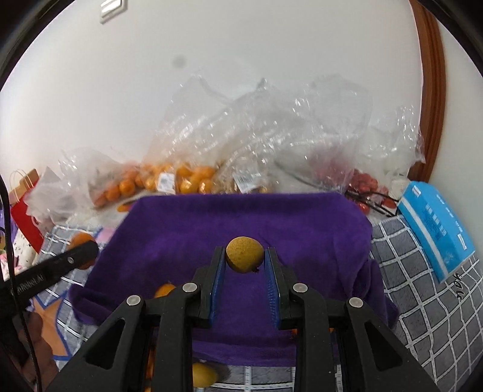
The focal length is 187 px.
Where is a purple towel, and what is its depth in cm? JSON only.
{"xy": [241, 216], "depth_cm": 27.2}
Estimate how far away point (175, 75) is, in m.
0.297
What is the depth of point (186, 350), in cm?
4.4
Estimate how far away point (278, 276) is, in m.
0.084
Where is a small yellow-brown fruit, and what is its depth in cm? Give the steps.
Location: (243, 254)
Endpoints: (245, 236), (245, 273)
Size in the image = 273 - 236 = 37 px
Actual size ≈ 2.3 cm
Depth = focal length × actual size / size in the image = 187 × 2.3 / 37 = 11.6 cm
